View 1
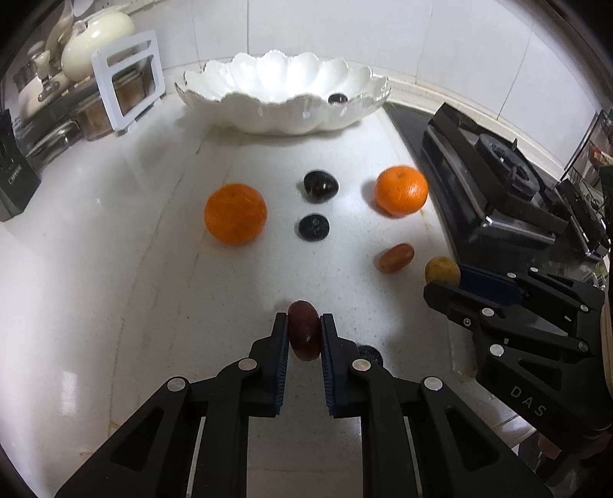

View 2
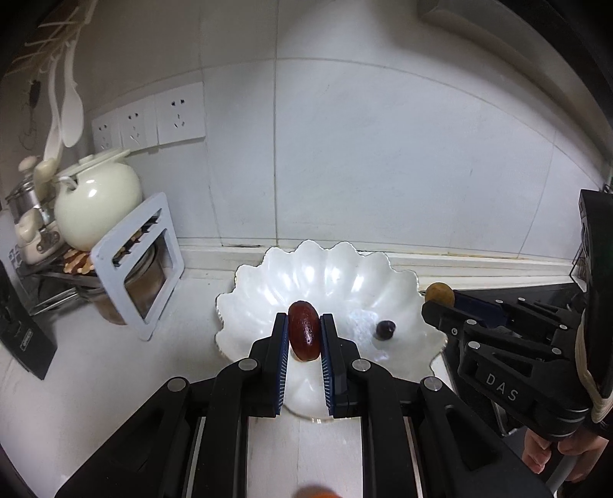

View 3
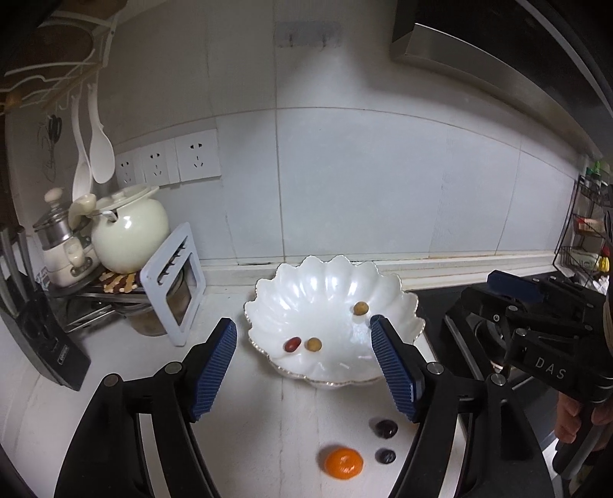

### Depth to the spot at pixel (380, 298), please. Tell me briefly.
That's 433 millimetres.

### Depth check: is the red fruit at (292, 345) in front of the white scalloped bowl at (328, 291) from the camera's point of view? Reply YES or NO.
YES.

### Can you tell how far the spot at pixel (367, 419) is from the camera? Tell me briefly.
That's 261 millimetres.

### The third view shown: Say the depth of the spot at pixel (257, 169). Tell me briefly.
It's 399 millimetres away.

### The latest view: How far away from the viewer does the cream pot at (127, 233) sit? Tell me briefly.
293 millimetres from the camera.

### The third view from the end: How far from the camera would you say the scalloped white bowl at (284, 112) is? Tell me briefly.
Roughly 184 millimetres.

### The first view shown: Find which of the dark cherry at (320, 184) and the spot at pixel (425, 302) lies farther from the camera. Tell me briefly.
the dark cherry at (320, 184)

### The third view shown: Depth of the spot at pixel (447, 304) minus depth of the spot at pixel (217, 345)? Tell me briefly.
The spot at pixel (447, 304) is 339 millimetres farther back.

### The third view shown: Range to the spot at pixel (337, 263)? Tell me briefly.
About 477 millimetres from the camera.

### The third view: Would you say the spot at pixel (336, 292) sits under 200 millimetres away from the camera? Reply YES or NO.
NO.

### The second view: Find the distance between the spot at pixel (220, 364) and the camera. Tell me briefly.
The camera is 276 millimetres from the spot at pixel (220, 364).

